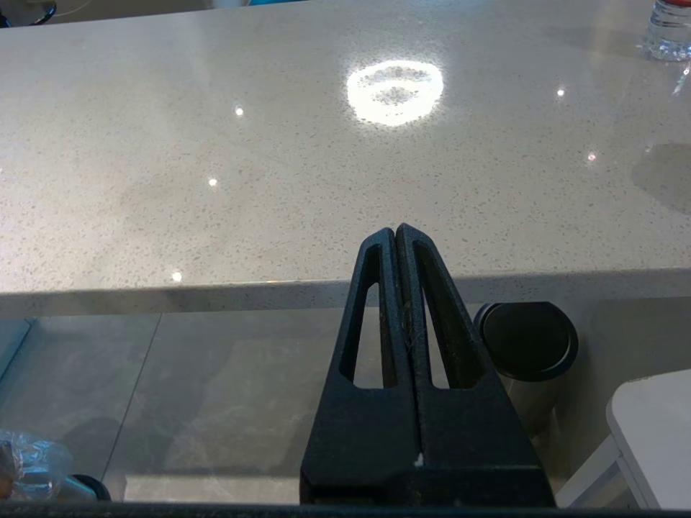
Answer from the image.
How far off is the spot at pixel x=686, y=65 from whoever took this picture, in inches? It's roughly 20.1 inches from the lens.
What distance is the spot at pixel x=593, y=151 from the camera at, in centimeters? Roughly 43.7 centimeters from the viewpoint.
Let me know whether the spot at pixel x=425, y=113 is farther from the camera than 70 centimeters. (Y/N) N
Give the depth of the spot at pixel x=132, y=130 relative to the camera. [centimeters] I'd estimate 55.4 centimeters.
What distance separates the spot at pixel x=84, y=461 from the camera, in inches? Its depth is about 44.4 inches.
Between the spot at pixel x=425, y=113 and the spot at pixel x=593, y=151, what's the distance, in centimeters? I get 17.6 centimeters.
